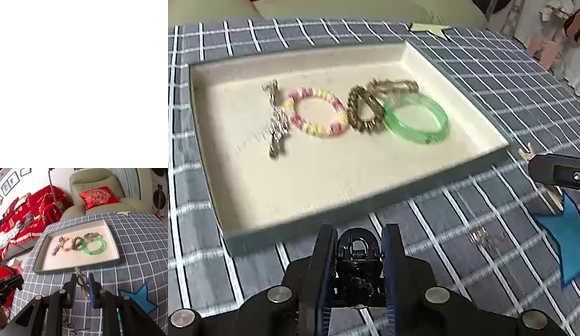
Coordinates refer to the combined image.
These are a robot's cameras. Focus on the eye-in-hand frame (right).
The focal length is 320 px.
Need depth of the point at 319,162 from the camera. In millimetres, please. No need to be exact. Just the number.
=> 278
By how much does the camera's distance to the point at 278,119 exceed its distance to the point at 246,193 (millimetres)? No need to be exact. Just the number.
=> 56
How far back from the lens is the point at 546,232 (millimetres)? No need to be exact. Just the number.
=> 290
